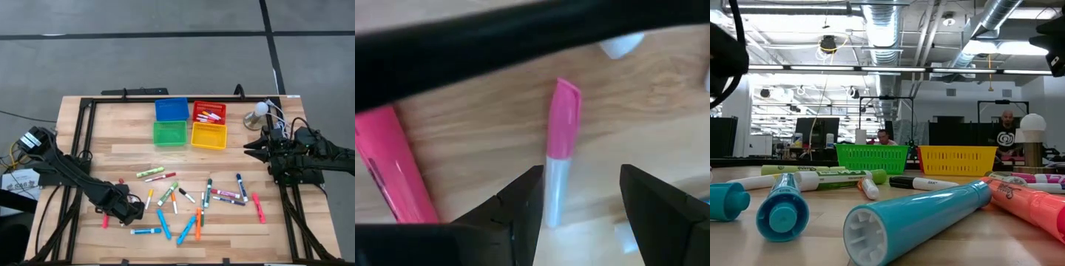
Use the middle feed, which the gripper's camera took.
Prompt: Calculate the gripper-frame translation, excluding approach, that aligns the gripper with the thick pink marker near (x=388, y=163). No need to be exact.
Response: 9 centimeters left, then 1 centimeter up

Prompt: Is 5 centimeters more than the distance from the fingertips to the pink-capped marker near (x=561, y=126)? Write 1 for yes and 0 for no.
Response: 1

